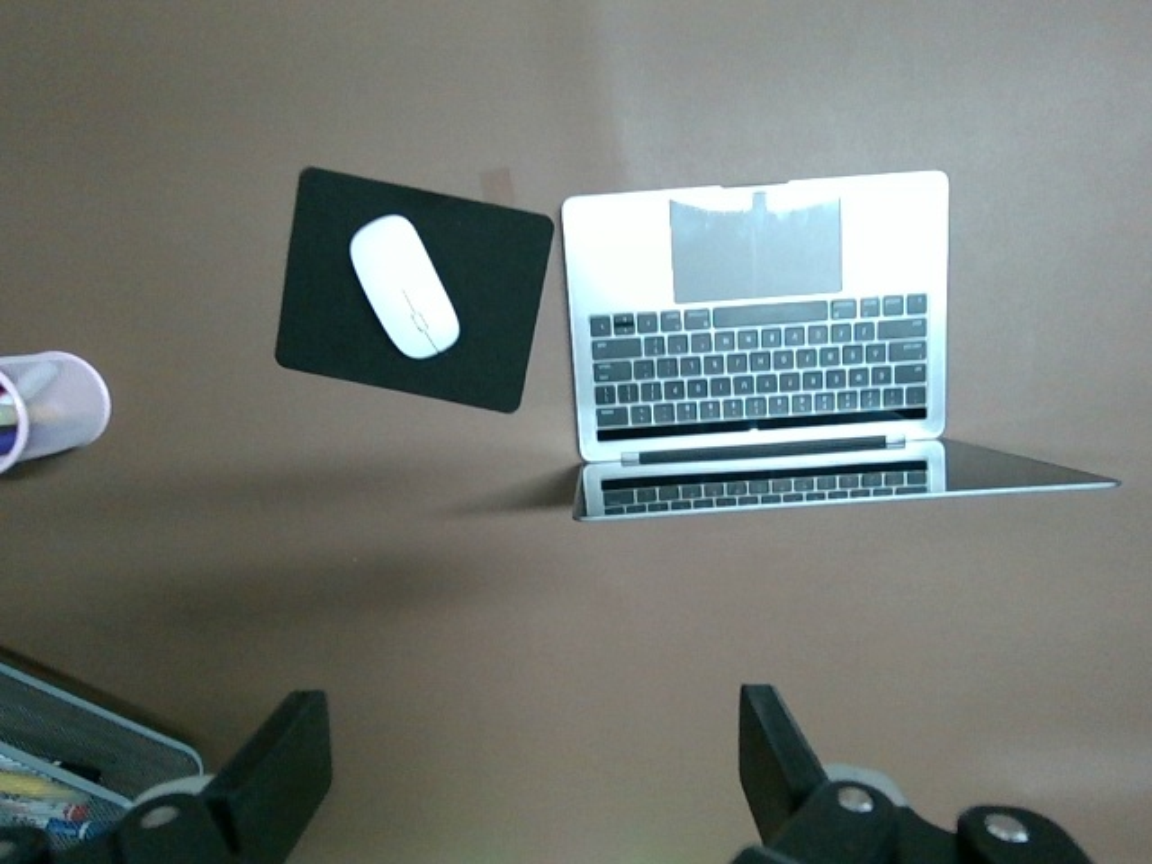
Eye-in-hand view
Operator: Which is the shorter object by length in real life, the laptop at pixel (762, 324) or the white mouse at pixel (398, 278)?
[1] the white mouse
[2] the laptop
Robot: 1
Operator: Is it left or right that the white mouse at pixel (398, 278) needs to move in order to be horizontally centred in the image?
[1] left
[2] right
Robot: 2
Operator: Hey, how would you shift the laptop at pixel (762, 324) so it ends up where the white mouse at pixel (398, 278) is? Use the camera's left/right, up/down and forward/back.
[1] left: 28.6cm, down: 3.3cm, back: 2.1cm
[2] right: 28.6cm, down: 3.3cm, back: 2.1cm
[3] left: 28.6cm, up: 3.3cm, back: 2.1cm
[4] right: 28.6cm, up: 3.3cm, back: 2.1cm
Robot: 3
